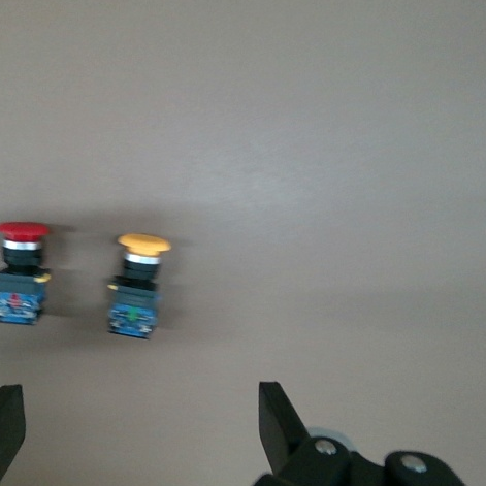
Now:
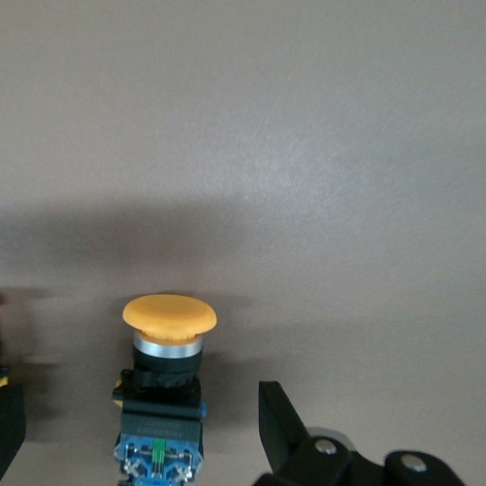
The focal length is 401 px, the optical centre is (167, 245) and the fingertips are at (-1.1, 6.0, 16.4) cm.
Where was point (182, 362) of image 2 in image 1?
[149, 266]
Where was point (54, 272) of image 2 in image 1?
[80, 218]
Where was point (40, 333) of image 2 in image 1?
[69, 252]
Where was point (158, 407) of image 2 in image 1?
[134, 289]
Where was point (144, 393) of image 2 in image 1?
[128, 281]
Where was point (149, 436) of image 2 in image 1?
[128, 305]
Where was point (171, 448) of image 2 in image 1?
[140, 313]
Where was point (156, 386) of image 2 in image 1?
[134, 278]
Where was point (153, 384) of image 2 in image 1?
[132, 277]
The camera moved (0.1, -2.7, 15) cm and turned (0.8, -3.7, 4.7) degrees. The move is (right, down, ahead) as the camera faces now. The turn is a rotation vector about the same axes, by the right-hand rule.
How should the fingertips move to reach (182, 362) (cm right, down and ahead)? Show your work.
In image 1: (149, 266)
Lens distortion: small
Corrected for the turn = (149, 266) rotated by (-0.8, 3.7, -4.7) degrees = (177, 272)
Disparity in y = 272 - 362 = -90 px
Pixels from centre = 272 - 245 = 27 px
Depth = (focal length * move down - pixels from centre * move ahead) / disparity = (401 * (-2.7) - 27 * 15) / (-90) = (-1082.7 - 405) / (-90) = -1487.7 / (-90) = 16.5 cm
Right of the camera = (x - centre x) * depth / focal length = (182 - 167) * 16.5 / 401 = 0.6 cm
Down from the camera = (y - centre y) * depth / focal length = (362 - 245) * 16.5 / 401 = 4.8 cm
Offset = (right, down, depth) - fingertips = (0.6, 4.8, 16.5) - (-1.1, 6.0, 16.4) = (1.7, -1.2, 0.1) cm
If I closed now, would that point be between the fingertips? maybe
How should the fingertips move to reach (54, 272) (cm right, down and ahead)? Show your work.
In image 1: (80, 218)
Lens distortion: small
Corrected for the turn = (80, 218) rotated by (-0.8, 3.7, -4.7) degrees = (105, 230)
Disparity in x = 105 - 54 = 51 px
Pixels from centre = 105 - 167 = -62 px
Depth = (focal length * move right - pixels from centre * move ahead) / disparity = (401 * 0.1 - (-62) * 15) / 51 = (40.1 - (-930)) / 51 = 970.1 / 51 = 19.0 cm
Right of the camera = (x - centre x) * depth / focal length = (54 - 167) * 19.0 / 401 = -5.4 cm
Down from the camera = (y - centre y) * depth / focal length = (272 - 245) * 19.0 / 401 = 1.3 cm
Offset = (right, down, depth) - fingertips = (-5.4, 1.3, 19.0) - (-1.1, 6.0, 16.4) = (-4.3, -4.7, 2.6) cm
If I closed now, would that point be between the fingertips? no
